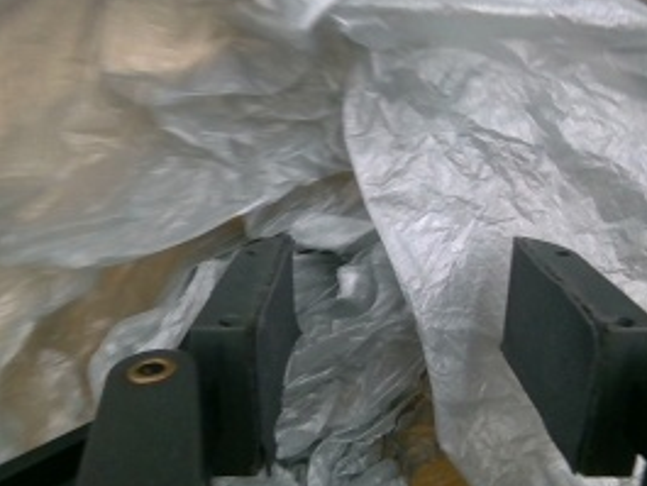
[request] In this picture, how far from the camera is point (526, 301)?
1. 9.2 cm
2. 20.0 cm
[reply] 1.
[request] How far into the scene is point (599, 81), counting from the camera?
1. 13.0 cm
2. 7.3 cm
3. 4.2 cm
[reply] 1.
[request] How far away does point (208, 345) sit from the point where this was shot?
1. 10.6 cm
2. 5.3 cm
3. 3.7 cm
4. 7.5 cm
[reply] 4.
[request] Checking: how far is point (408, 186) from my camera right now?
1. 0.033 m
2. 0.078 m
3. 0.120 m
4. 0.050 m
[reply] 3.
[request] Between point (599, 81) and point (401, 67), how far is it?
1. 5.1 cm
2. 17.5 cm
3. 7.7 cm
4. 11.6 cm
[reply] 1.
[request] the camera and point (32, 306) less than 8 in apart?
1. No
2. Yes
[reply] 2.
